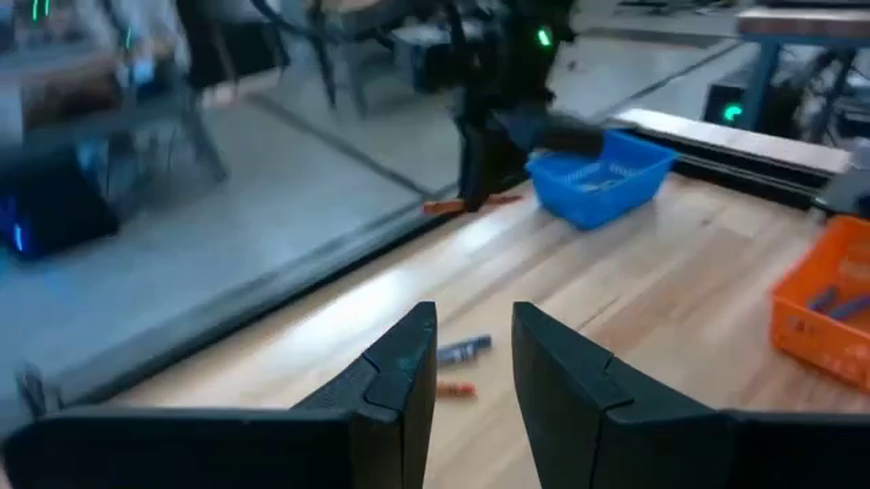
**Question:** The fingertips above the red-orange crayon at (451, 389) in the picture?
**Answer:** yes

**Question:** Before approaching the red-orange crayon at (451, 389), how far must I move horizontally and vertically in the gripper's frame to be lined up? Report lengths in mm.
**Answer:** 1 mm to the right and 178 mm down

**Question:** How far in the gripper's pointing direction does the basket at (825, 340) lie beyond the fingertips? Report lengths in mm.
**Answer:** approximately 182 mm

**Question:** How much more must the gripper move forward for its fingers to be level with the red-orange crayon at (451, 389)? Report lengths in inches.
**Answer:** approximately 8.1 in

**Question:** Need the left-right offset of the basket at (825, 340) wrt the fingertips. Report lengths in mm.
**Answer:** 274 mm to the right

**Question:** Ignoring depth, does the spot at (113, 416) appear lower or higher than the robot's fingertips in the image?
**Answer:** lower

